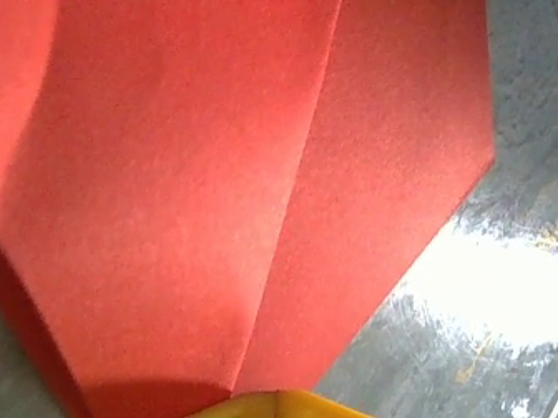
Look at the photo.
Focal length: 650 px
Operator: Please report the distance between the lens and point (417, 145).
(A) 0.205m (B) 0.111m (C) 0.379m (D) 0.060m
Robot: B
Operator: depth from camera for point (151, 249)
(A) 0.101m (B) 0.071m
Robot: B
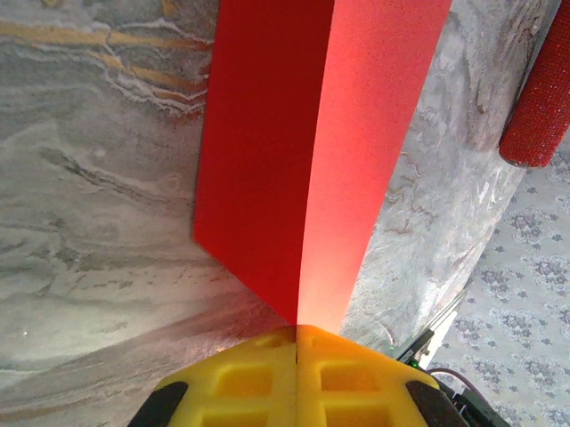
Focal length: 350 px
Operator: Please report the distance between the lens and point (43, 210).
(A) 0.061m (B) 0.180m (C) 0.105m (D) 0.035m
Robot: A
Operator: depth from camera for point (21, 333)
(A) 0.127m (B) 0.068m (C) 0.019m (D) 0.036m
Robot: B
